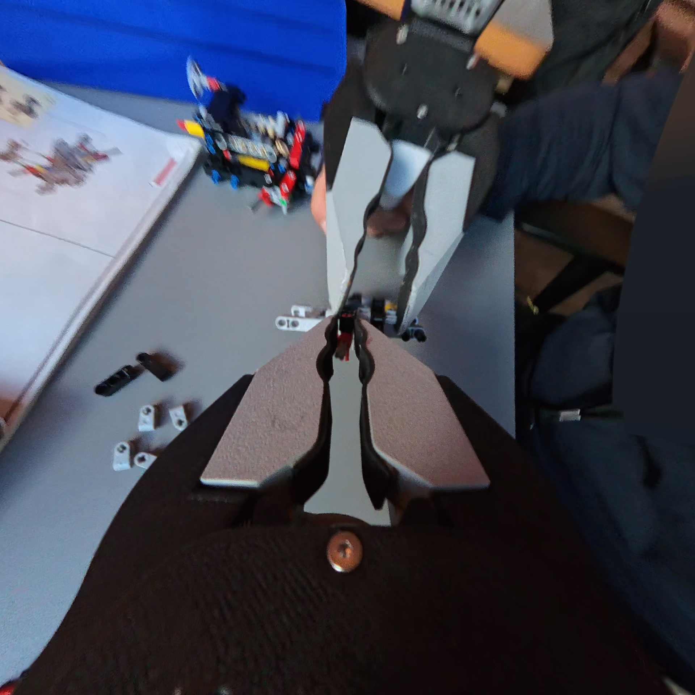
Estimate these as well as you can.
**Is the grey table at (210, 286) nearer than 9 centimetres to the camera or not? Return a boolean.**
False

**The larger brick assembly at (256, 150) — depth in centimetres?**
About 24.2 centimetres

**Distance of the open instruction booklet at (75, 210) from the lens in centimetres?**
About 21.7 centimetres

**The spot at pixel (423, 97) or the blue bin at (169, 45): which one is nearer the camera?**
The spot at pixel (423, 97)

